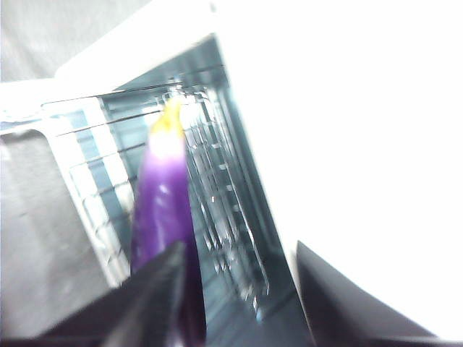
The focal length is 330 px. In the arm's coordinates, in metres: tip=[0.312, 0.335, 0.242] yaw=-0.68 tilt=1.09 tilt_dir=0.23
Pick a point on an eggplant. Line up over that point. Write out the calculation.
Eggplant: pixel (163, 222)
Where the gripper would land: (21, 280)
Offset right in the picture ≈ -0.021 m, ignoring height (the point only appears right of the landing spot because of the viewpoint)
Offset up in the picture ≈ 0.010 m
Picture right, in the arm's axes = (cos(yaw), sin(yaw)) = (cos(-0.68), sin(-0.68)) = (0.778, -0.629)
Picture up, in the arm's axes = (-sin(yaw), cos(yaw)) = (0.629, 0.778)
Move = offset right * picture right + offset up * picture up = -0.021 * (0.778, -0.629) + 0.010 * (0.629, 0.778) = (-0.010, 0.021) m
Target = tip + move = (0.312, 0.335) + (-0.010, 0.021) = (0.302, 0.356) m
Distance to move = sqrt((-0.010)^2 + 0.021^2) = 0.023 m
Lined up before the move (within 0.02 m)? 0.023 >= 0.02, so no
